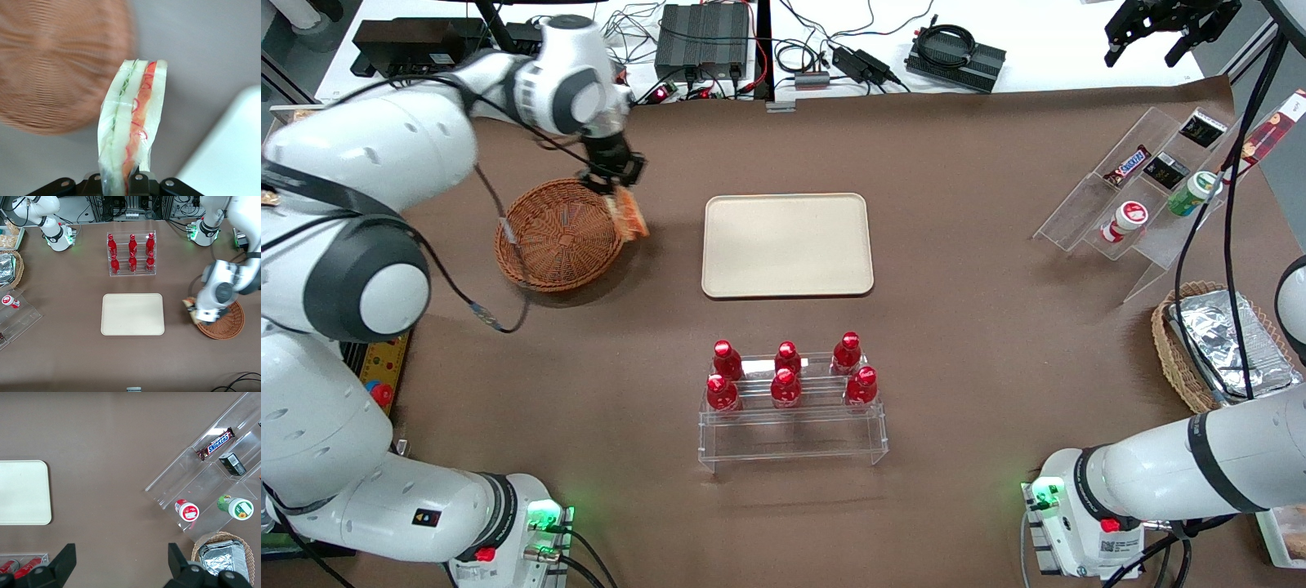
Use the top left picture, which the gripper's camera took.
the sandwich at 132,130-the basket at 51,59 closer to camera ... the sandwich
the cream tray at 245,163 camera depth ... 31.2 cm
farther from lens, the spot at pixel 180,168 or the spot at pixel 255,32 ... the spot at pixel 180,168
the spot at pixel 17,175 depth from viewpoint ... 41.5 cm
